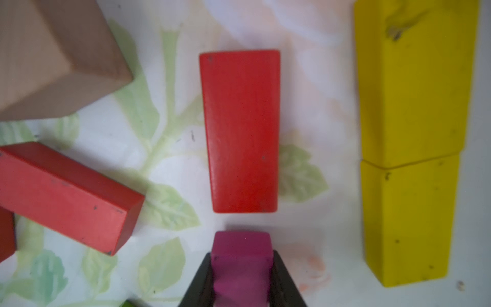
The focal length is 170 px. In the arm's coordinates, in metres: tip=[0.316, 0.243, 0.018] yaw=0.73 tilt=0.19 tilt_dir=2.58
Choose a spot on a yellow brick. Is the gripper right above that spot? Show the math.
Yellow brick: pixel (410, 193)
Going straight down, the gripper lands at: (242, 258)
Error right in the picture ~ 0.071 m
Error up in the picture ~ 0.044 m
Picture right, in the arm's axes = (cos(yaw), sin(yaw)) = (cos(0.73), sin(0.73)) = (0.745, 0.667)
Picture up, in the arm's axes = (-sin(yaw), cos(yaw)) = (-0.667, 0.745)
Move = error right * picture right + error up * picture up = 0.071 * (0.745, 0.667) + 0.044 * (-0.667, 0.745) = (0.024, 0.080) m
Goal = tip + move = (0.316, 0.243) + (0.024, 0.080) = (0.340, 0.323) m
Distance to move = sqrt(0.024**2 + 0.080**2) = 0.084 m
Lined up (within 0.02 m)? 0.084 >= 0.02, so no
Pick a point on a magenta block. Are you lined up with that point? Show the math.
Magenta block: pixel (243, 250)
Going straight down, the gripper lands at: (242, 258)
Error right in the picture ~ 0.001 m
Error up in the picture ~ 0.015 m
Picture right, in the arm's axes = (cos(yaw), sin(yaw)) = (cos(0.73), sin(0.73)) = (0.745, 0.667)
Picture up, in the arm's axes = (-sin(yaw), cos(yaw)) = (-0.667, 0.745)
Move = error right * picture right + error up * picture up = 0.001 * (0.745, 0.667) + 0.015 * (-0.667, 0.745) = (-0.009, 0.012) m
Goal = tip + move = (0.316, 0.243) + (-0.009, 0.012) = (0.307, 0.255) m
Distance to move = sqrt((-0.009)**2 + 0.012**2) = 0.015 m
Lined up (within 0.02 m)? 0.015 < 0.02, so yes
